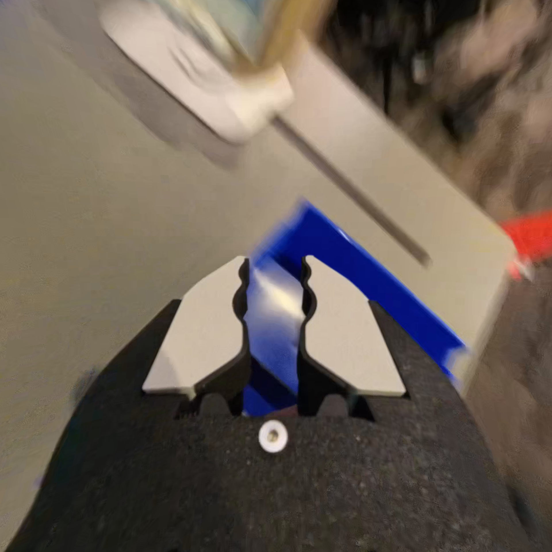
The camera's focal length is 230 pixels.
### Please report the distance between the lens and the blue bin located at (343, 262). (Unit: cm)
26.0 centimetres

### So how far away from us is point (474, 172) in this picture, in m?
1.524 metres

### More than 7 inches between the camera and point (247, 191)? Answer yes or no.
yes

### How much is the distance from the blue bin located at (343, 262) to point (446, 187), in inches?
12.6 inches

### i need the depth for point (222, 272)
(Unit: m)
0.109 metres

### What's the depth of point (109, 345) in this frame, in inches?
9.9 inches

